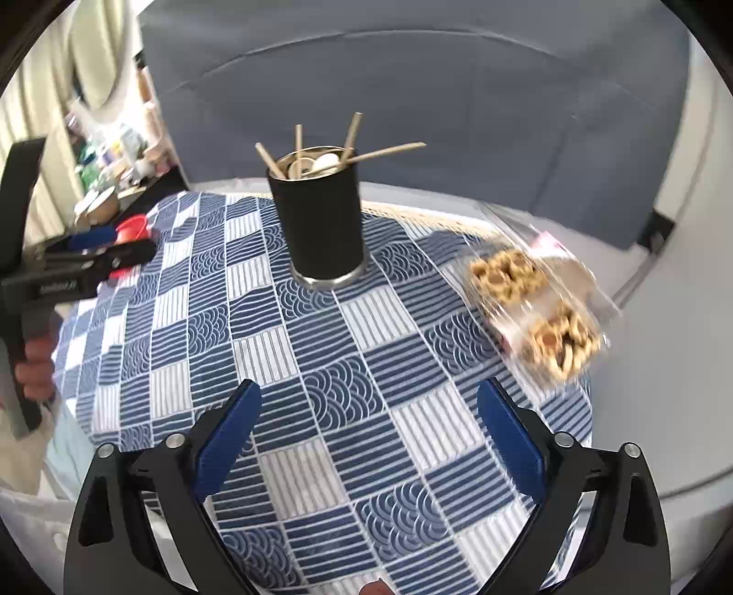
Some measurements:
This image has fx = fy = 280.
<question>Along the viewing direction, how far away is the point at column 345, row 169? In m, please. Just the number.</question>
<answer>0.266</answer>
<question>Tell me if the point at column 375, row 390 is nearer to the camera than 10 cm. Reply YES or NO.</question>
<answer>NO</answer>
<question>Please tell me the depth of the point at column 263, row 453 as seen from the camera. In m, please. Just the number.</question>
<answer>0.248</answer>
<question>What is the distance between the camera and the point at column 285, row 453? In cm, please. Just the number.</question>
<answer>24.8</answer>
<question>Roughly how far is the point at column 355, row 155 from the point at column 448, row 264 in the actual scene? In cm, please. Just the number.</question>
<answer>19.4</answer>
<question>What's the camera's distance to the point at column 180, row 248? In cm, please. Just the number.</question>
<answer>47.1</answer>
